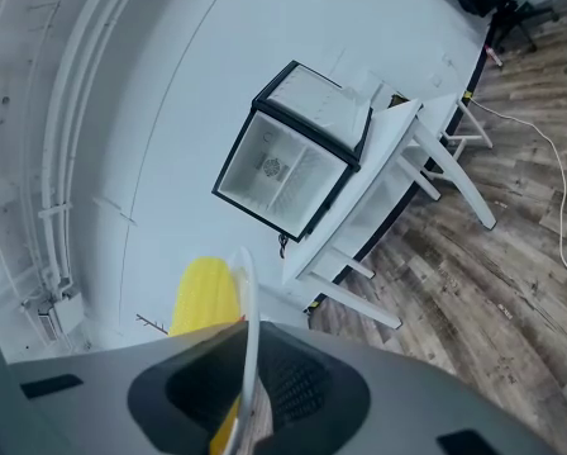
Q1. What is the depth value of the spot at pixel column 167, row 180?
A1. 1.4 m

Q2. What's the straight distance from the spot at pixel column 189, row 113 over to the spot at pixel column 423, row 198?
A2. 1.9 m

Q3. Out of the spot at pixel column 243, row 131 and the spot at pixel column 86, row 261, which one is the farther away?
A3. the spot at pixel column 86, row 261

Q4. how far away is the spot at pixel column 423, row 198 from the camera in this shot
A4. 1.3 m

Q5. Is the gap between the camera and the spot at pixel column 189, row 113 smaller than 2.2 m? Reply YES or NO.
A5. YES

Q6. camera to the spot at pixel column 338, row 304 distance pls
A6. 1.6 m

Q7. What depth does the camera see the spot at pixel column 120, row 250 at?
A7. 1.7 m

